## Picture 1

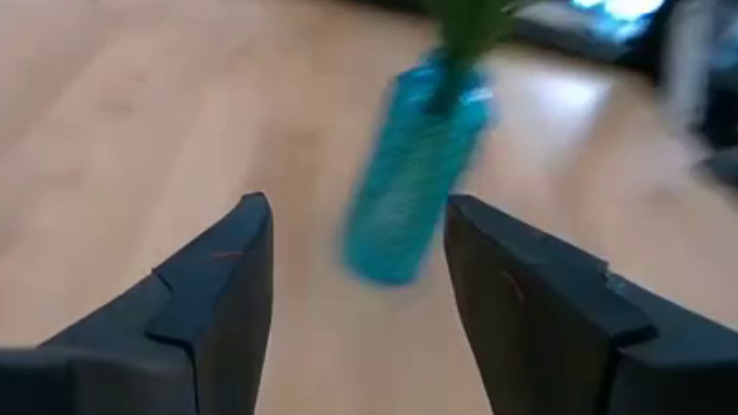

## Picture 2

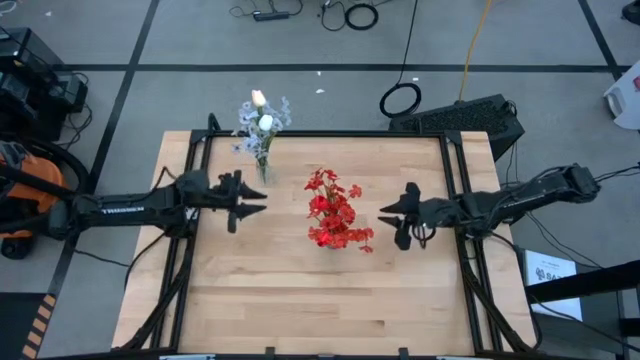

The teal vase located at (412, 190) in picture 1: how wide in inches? 1.9 in
